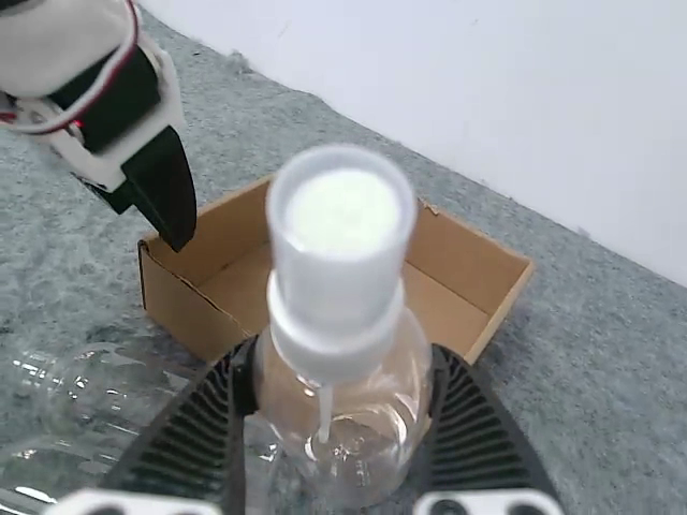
In this image, the depth of the point at x=45, y=177 is roughly 13 inches.
Depth comparison of the point at x=203, y=15 and the point at x=644, y=253: the farther is the point at x=203, y=15.
From where the picture was taken, the point at x=94, y=357 is about 9 inches away.
